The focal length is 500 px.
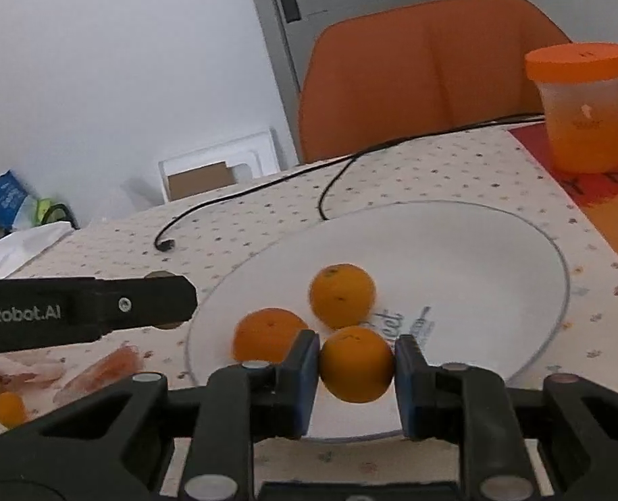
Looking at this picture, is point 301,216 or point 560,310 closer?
point 560,310

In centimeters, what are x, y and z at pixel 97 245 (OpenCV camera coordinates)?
(-25.8, -0.3, 57.6)

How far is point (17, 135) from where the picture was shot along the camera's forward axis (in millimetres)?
1804

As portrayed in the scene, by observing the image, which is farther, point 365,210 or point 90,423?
point 365,210

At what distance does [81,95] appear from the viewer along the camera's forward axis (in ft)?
5.69

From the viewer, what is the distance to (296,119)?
174.9 centimetres

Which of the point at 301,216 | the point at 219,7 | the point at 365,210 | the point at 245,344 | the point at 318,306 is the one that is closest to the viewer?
the point at 245,344

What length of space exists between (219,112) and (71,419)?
1789 mm

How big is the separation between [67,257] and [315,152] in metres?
0.38

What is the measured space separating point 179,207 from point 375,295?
370 mm

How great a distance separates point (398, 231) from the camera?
1.094ft

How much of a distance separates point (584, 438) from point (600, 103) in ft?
1.26

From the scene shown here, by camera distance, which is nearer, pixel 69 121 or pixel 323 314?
pixel 323 314

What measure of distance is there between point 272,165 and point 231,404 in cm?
175.8

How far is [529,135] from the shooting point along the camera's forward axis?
499 mm

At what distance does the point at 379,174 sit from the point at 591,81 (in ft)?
0.78

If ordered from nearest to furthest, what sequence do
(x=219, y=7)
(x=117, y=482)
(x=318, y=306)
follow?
(x=117, y=482) < (x=318, y=306) < (x=219, y=7)

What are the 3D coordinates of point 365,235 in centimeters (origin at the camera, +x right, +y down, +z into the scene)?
(3.8, -1.0, 34.0)

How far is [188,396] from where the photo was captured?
0.09 m

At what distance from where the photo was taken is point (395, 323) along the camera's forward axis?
28.4 centimetres

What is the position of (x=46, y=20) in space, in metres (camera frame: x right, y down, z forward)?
(-1.030, -0.855, 1.598)

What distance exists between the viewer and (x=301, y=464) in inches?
8.60

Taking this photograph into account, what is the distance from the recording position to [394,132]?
75.3 cm
